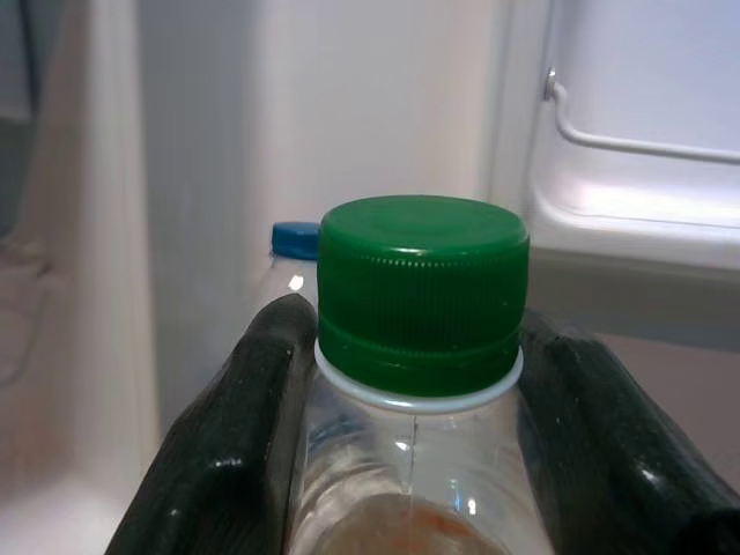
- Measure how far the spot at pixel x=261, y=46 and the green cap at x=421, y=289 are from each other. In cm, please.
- Estimated: 20.8 centimeters.
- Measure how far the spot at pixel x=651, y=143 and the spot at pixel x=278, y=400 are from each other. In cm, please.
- Estimated: 17.8 centimeters.
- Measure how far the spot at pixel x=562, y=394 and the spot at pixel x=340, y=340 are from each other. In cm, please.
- Estimated: 3.3 centimeters.
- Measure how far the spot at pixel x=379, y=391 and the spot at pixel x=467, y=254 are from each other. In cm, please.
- Estimated: 2.4 centimeters.
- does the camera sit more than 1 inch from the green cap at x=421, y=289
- yes
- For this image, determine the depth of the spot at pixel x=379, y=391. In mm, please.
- Somewhere near 67 millimeters.
